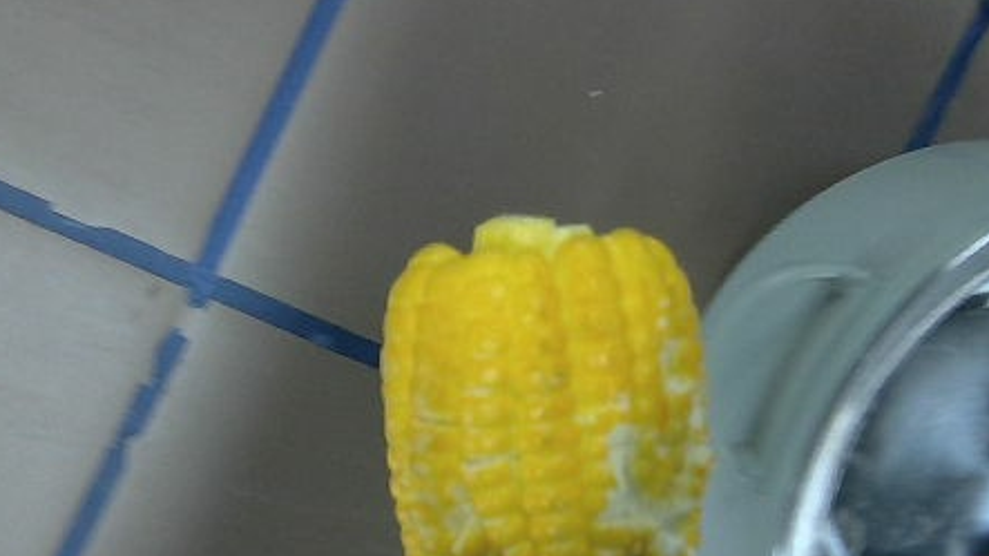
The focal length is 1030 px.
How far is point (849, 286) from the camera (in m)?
0.31
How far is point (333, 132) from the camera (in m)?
0.41
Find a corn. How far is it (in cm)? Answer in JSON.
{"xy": [545, 400], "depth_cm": 15.5}
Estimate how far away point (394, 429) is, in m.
0.17
